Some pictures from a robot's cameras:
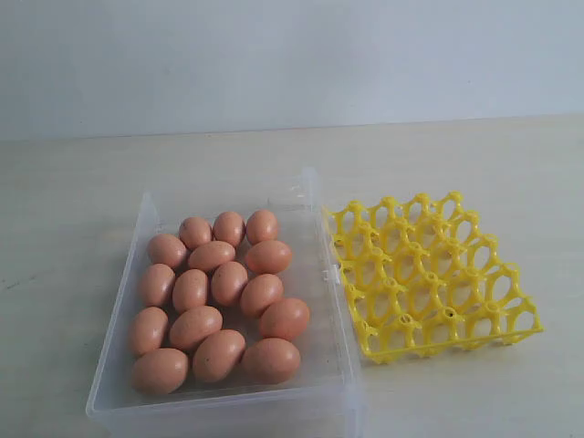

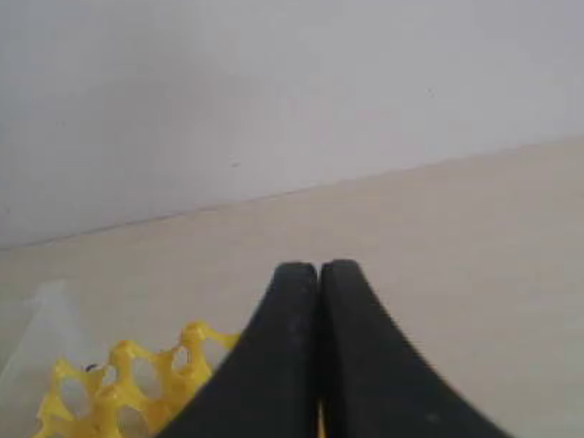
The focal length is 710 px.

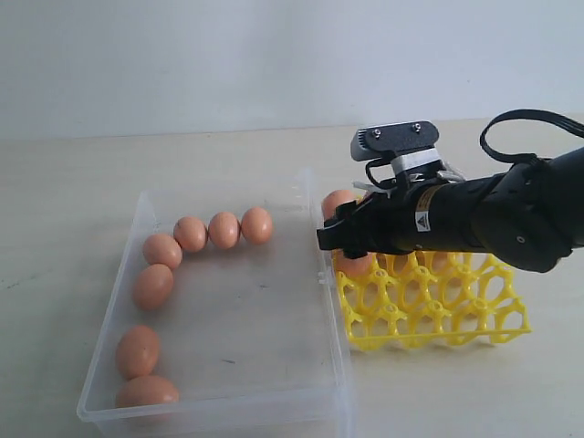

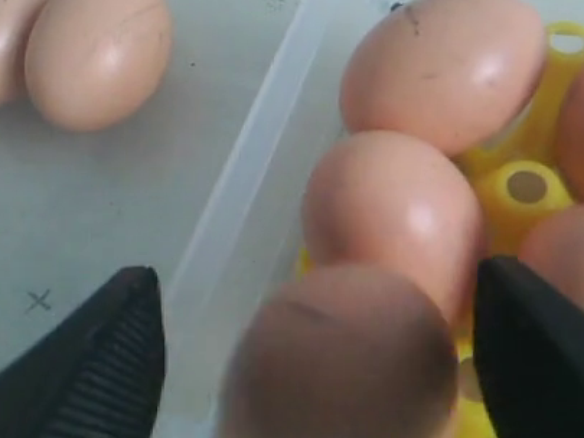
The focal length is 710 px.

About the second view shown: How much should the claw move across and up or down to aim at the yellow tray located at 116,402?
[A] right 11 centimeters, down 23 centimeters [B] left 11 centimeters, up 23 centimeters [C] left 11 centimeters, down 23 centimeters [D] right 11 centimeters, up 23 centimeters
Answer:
C
